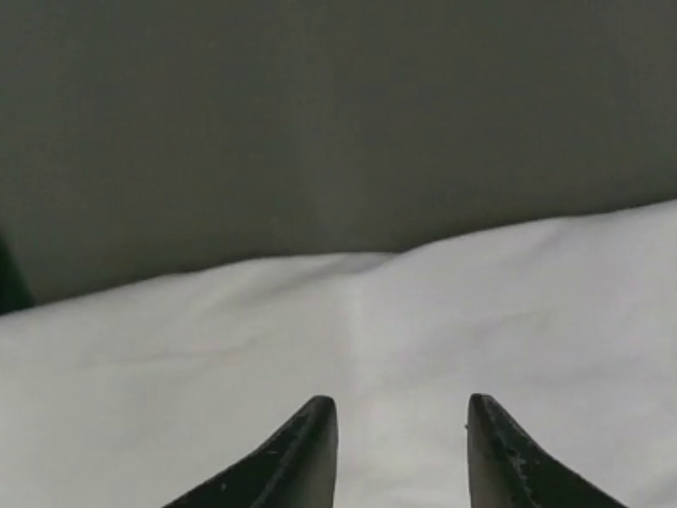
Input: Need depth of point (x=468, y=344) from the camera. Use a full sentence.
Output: From where the picture was taken, point (x=468, y=344) is about 30 cm away.
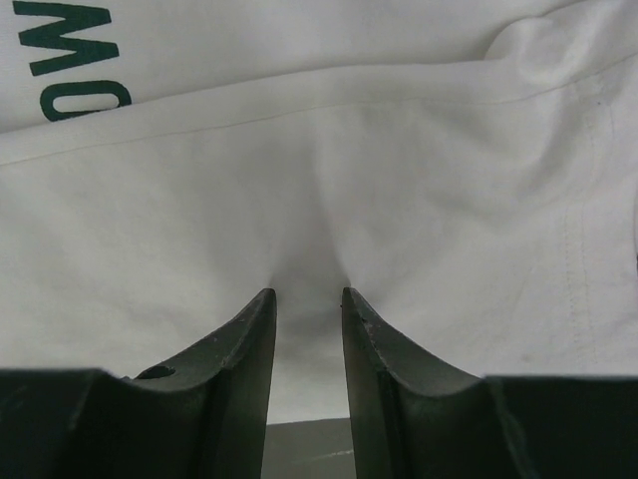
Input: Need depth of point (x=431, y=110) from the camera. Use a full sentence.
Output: From where the picture was taken, point (x=431, y=110) is about 13 cm away.
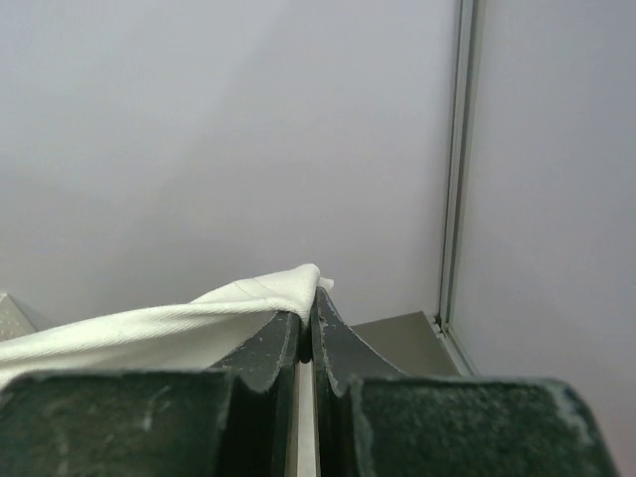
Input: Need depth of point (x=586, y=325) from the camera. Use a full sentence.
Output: From where the picture was taken, point (x=586, y=325) is about 47 cm away.
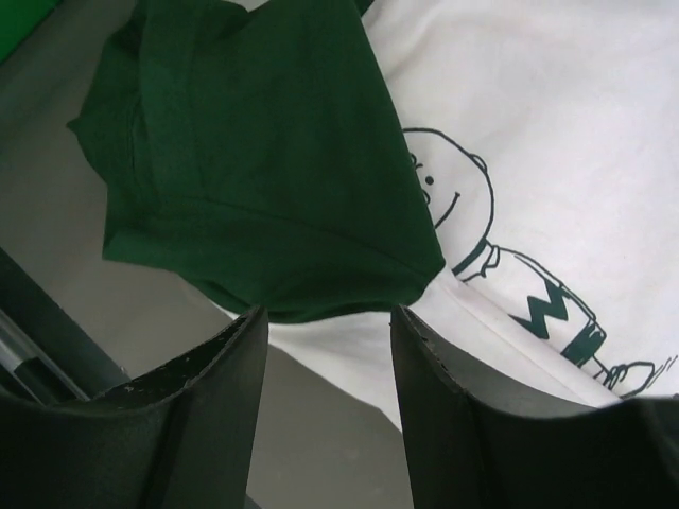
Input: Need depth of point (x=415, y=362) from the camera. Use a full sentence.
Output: From where the picture was taken, point (x=415, y=362) is about 10 cm away.
